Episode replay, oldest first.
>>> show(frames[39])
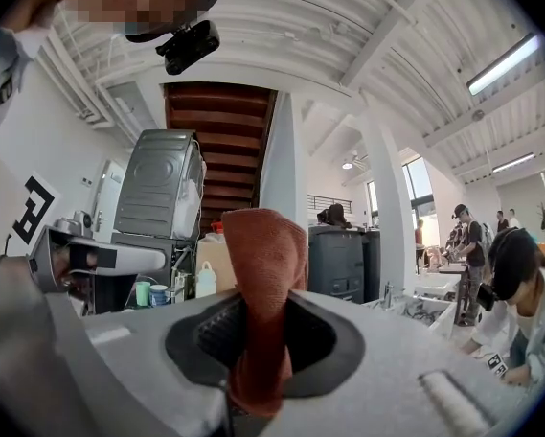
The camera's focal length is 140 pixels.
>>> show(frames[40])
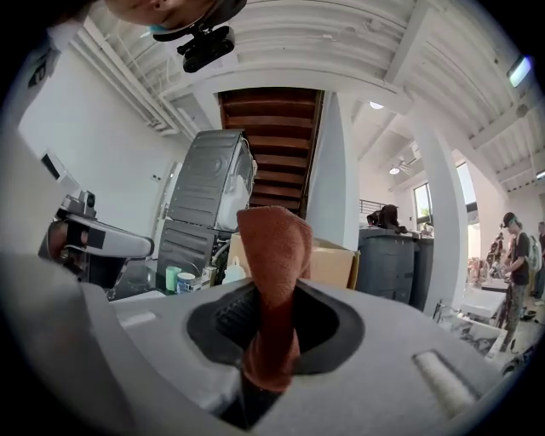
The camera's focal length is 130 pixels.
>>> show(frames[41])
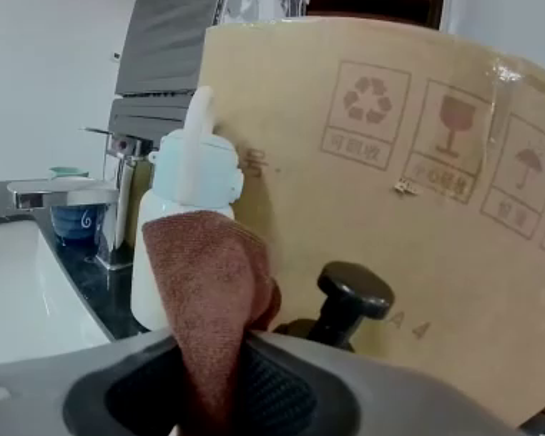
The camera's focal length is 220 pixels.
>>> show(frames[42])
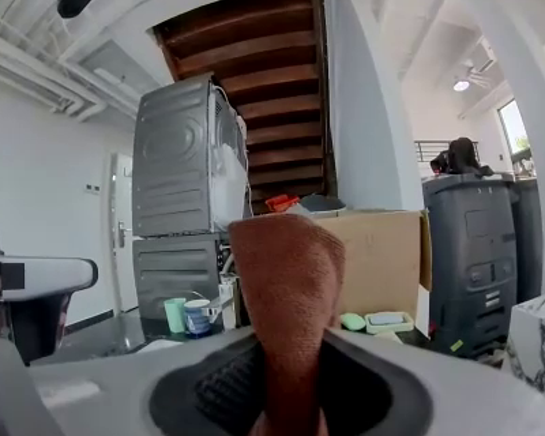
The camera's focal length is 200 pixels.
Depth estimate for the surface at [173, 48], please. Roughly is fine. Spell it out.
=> One hundred thirty-nine centimetres.
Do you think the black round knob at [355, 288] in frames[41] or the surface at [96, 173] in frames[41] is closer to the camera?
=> The black round knob at [355, 288] in frames[41].
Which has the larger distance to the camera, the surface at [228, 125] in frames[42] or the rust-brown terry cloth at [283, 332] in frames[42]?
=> The surface at [228, 125] in frames[42].
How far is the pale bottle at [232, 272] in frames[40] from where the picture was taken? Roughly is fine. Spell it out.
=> Forty-two centimetres.
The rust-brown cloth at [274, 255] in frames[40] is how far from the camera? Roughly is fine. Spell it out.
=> Nine centimetres.
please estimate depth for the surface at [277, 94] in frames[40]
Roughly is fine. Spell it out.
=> One hundred twenty-seven centimetres.
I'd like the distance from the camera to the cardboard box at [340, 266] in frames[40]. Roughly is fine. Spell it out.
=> Forty-six centimetres.
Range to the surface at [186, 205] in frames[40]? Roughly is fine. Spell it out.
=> Eighty-five centimetres.
